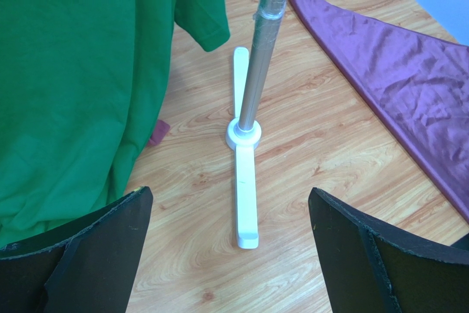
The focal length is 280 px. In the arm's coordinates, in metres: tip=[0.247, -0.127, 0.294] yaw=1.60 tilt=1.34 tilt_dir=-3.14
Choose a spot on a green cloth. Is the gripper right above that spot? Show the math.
Green cloth: at (60, 61)
Spot straight below the gripper: (214, 261)
Error right in the image ≈ -0.166 m
Error up in the image ≈ 0.163 m
Image right, in the arm's axes = (cos(yaw), sin(yaw)) = (cos(1.60), sin(1.60)) = (-0.029, 1.000)
Image up, in the arm's axes = (-sin(yaw), cos(yaw)) = (-1.000, -0.029)
Move = error right × image right + error up × image up = -0.166 × (-0.029, 1.000) + 0.163 × (-1.000, -0.029) = (-0.158, -0.171) m
New position = tip + move = (0.247, -0.127) + (-0.158, -0.171) = (0.089, -0.298) m
Length of the move = √((-0.158)² + (-0.171)²) = 0.233 m
Lined up (within 0.02 m)? 0.233 ≥ 0.02, so no
